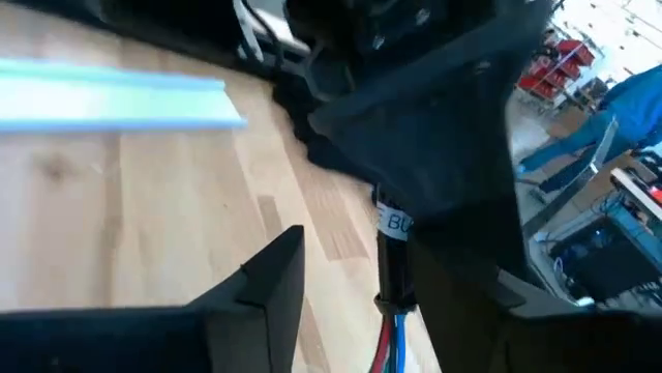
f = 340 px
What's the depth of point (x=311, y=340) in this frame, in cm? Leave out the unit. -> 19.7
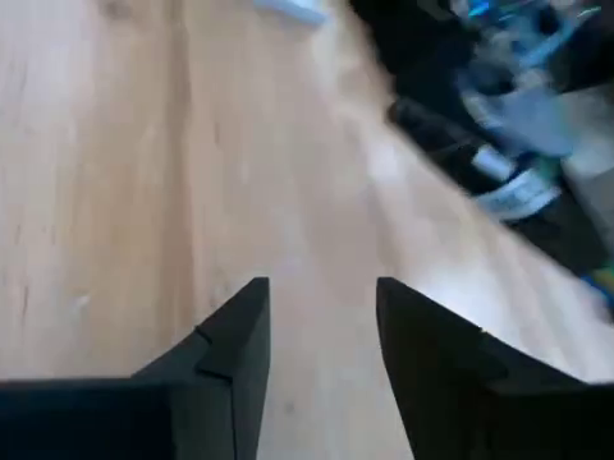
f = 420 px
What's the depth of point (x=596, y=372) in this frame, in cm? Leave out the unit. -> 28.7
